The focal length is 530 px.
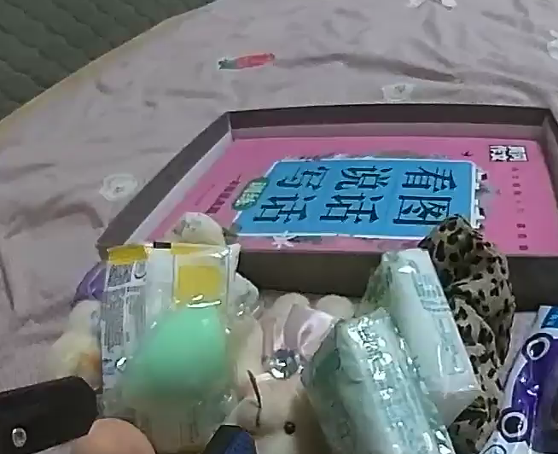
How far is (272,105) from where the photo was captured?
1.839 ft

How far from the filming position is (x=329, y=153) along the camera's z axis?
1.491 feet

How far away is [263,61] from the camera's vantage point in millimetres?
675

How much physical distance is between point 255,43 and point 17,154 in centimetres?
37.2

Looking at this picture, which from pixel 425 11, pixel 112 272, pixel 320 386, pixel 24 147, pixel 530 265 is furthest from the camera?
pixel 425 11

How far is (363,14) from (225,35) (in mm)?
217

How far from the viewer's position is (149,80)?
0.695 m

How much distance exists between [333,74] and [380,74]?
0.187 ft

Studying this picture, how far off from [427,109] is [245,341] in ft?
0.949

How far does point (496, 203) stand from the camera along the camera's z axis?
34.2 centimetres

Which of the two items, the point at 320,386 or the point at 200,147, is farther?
the point at 200,147

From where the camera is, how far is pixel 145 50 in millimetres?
817

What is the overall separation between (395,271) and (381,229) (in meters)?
0.119

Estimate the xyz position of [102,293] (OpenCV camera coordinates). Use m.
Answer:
(-0.095, 0.032, 0.270)

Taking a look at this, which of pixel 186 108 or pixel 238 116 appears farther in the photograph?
pixel 186 108

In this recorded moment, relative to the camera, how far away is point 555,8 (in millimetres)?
745

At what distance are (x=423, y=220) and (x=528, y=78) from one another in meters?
0.266

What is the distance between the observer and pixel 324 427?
18.6 cm

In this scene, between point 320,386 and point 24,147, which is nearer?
point 320,386

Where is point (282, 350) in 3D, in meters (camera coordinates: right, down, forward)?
(0.001, 0.057, 0.243)

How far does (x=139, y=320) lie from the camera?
0.254 metres

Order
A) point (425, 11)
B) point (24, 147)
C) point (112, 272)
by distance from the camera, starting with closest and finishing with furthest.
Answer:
point (112, 272) → point (24, 147) → point (425, 11)

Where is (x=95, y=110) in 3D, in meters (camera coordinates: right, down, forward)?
(-0.240, -0.150, 0.638)
